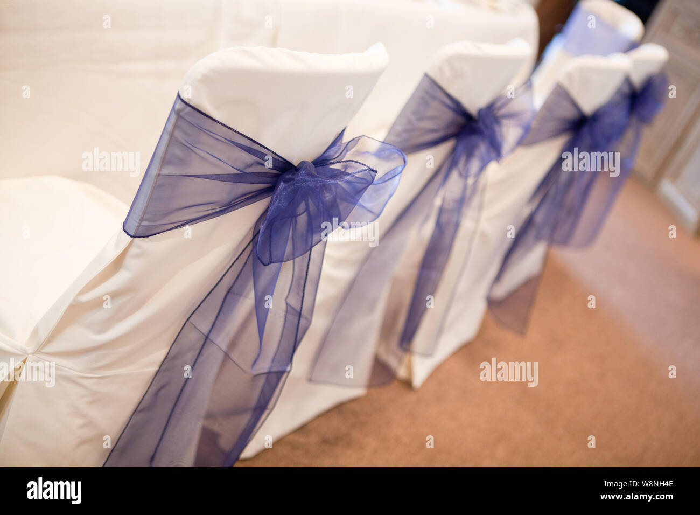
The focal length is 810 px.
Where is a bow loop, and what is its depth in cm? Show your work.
Location: (326, 195)
Opposite edges: (258, 246), (393, 146)
Size in the image = √((393 - 258)² + (246 - 146)²) = 168 px
Actual size ≈ 27.0 cm
Depth = focal length × actual size / size in the image = 810 × 27.0 / 168 = 130.2 cm
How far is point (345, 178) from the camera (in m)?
1.284
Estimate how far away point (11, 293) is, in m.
1.302
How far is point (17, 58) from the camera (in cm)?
139.2
